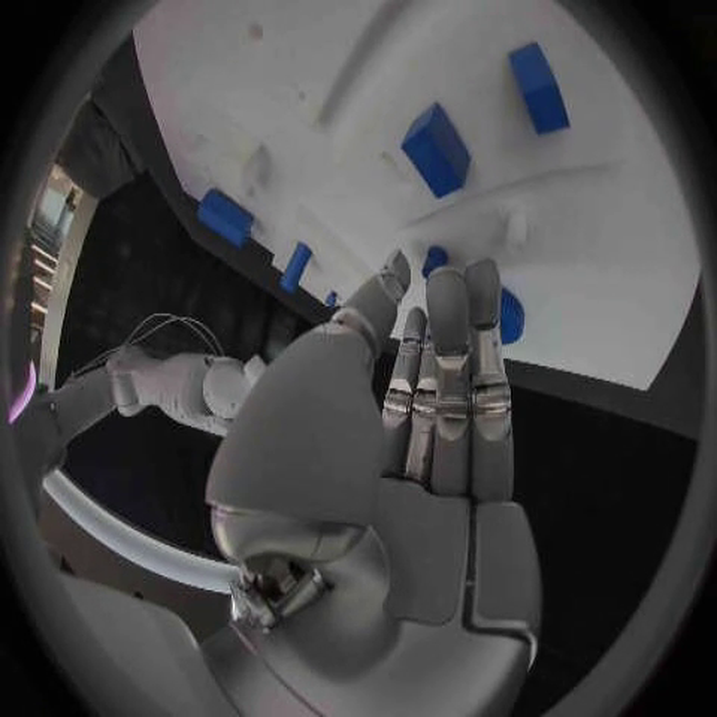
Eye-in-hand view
In the comparison between the surface at (x=534, y=284) and the surface at (x=250, y=179), the closer to the camera is the surface at (x=534, y=284).
From where the picture was taken, the surface at (x=375, y=256) is about 0.157 meters away.
Ranking the surface at (x=541, y=359) and the surface at (x=339, y=185) by depth, the farther comes out as the surface at (x=541, y=359).
From where the picture was taken, the surface at (x=534, y=250) is about 0.073 meters away.
The camera sees the surface at (x=324, y=151) at a depth of 0.084 meters.
